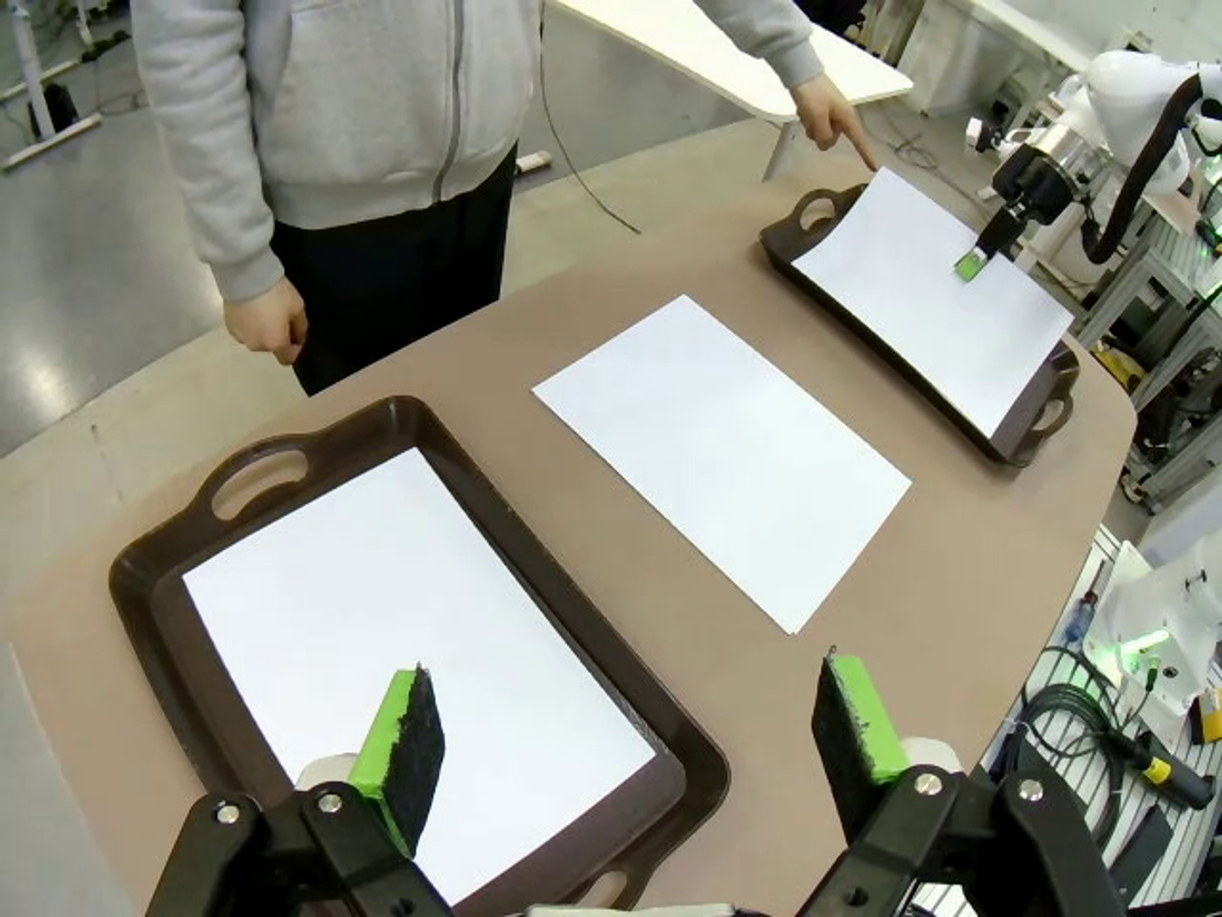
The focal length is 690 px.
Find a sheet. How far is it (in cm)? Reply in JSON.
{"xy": [749, 467], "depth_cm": 58.9}
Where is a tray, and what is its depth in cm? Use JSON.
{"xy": [625, 835], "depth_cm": 40.8}
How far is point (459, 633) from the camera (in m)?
0.462
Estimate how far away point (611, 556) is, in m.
0.522
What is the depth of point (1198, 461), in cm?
167.6
